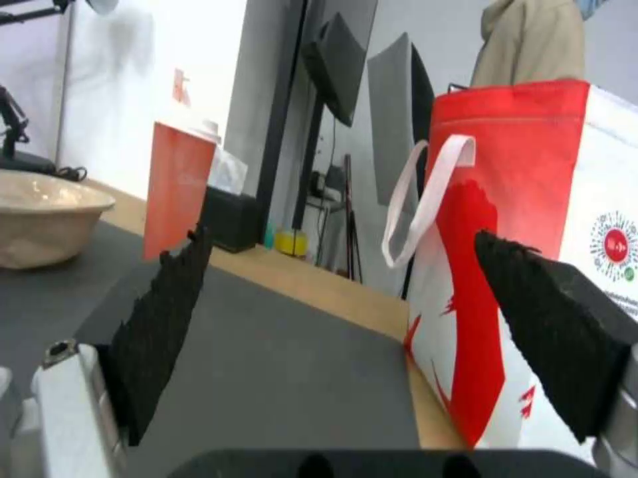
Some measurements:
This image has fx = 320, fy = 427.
Input: Tell me how far into the scene the point at (100,158) sits, measured from the camera.
Output: Maybe 965 mm.
Input: What is the depth value of the point at (531,417)?
Output: 246 mm from the camera.
Input: Depth check: which is nearer the camera, the point at (60,111) or the point at (525,276)?
Output: That's the point at (525,276).
Input: Would you say the point at (571,349) or the point at (577,119) is farther from the camera?
Output: The more distant is the point at (577,119).
Input: How far away does the point at (589,348) sit from the point where this was shot?
Output: It's 78 mm away.
Input: How far from the point at (571,349) is the point at (531,417)?
Output: About 208 mm, straight-line.
